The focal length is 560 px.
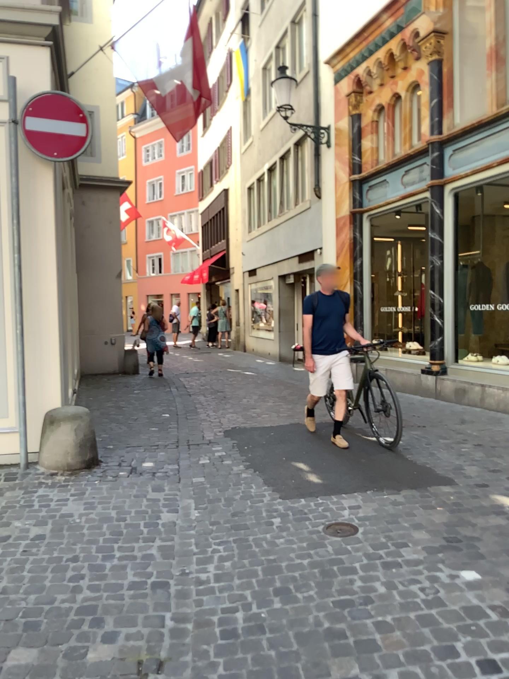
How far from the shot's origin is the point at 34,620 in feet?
7.88

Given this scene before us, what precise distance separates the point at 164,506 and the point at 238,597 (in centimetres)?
124

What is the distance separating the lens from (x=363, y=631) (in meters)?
2.28

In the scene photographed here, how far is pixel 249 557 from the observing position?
117 inches

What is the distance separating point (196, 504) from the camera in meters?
3.76

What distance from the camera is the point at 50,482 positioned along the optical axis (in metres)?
4.13

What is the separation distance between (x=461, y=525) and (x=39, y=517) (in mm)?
2550

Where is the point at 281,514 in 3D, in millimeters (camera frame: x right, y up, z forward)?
(160, -1114, 3533)

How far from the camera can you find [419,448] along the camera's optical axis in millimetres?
4934

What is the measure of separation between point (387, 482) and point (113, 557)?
2016 millimetres

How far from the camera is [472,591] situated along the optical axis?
2529 mm

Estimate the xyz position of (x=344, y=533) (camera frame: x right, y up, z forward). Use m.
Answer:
(0.51, -1.12, 3.21)

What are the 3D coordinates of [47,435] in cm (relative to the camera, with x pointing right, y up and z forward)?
(-167, -78, 450)

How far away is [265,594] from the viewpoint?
261cm

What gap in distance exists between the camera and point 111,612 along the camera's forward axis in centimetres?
247
